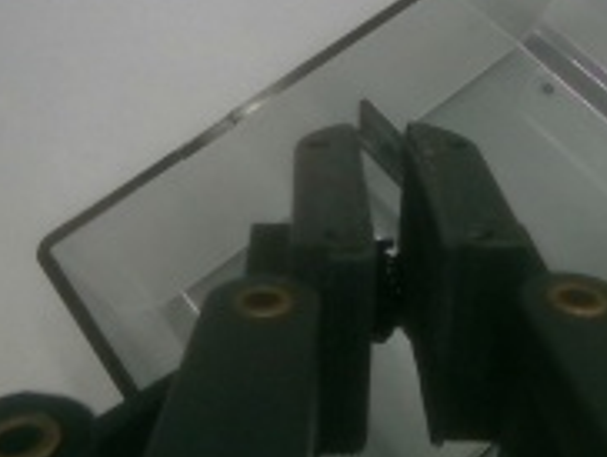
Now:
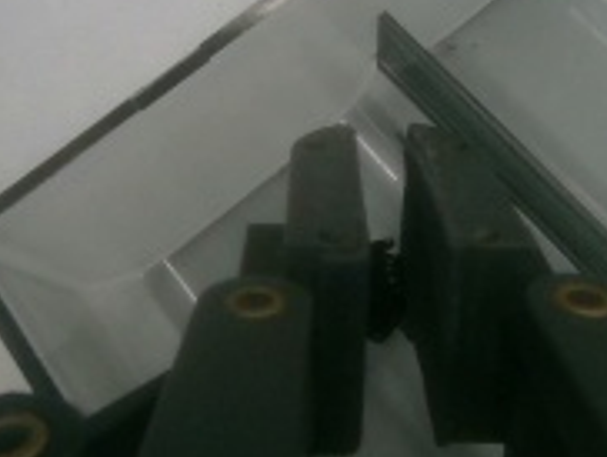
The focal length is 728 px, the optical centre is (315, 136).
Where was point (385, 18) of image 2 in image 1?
[365, 104]
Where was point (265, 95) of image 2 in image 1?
[276, 154]
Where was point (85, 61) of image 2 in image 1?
[119, 132]
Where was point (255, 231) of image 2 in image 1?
on the gripper
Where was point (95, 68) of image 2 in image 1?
[127, 138]
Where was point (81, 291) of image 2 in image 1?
[111, 318]
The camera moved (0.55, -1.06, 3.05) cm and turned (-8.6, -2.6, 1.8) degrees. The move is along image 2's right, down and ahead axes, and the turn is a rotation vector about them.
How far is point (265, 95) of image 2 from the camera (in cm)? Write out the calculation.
Match in image 1: (276, 154)
Lens distortion: small
Corrected for the turn = (276, 154) rotated by (8.6, 2.6, -1.8) degrees = (308, 45)
Parallax in y = 45 - 95 = -50 px
Pixels from centre = 45 - 136 = -91 px
Depth = (focal length × move down - pixels from centre × move ahead) / parallax = (728 × (-1.06) - (-91) × 3.05) / (-50) = (-771.68 - (-277.55)) / (-50) = -494.13 / (-50) = 9.9 cm
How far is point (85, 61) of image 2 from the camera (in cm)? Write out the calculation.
Match in image 1: (119, 132)
Lens distortion: small
Corrected for the turn = (119, 132) rotated by (8.6, 2.6, -1.8) degrees = (150, 28)
Parallax in x = 150 - 85 = 65 px
Pixels from centre = 150 - 315 = -165 px
Depth = (focal length × move right - pixels from centre × move ahead) / parallax = (728 × 0.55 - (-165) × 3.05) / 65 = (400.4 - (-503.25)) / 65 = 903.65 / 65 = 13.9 cm
